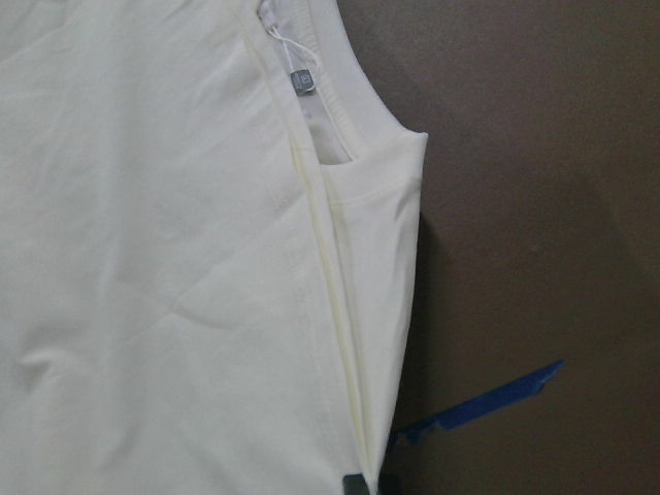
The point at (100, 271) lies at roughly 30.0 centimetres from the camera.
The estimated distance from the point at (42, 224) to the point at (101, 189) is 4.8 centimetres.
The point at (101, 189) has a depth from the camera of 30.5 centimetres.
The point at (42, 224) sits 31.2 centimetres from the camera.
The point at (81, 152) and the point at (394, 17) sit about 21.4 centimetres from each other.
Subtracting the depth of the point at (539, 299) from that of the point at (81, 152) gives 6.8 centimetres.
